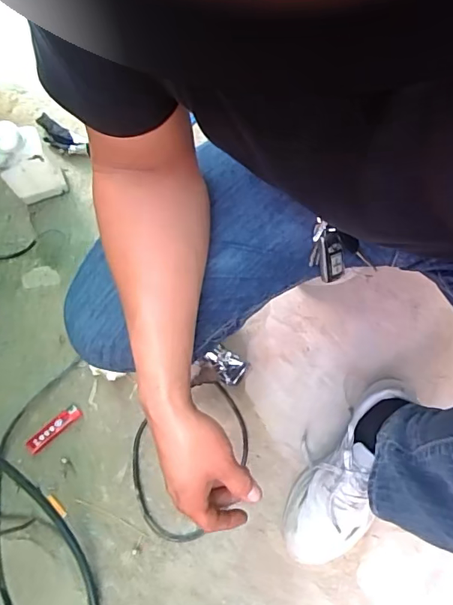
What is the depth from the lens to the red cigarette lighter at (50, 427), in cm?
69.9
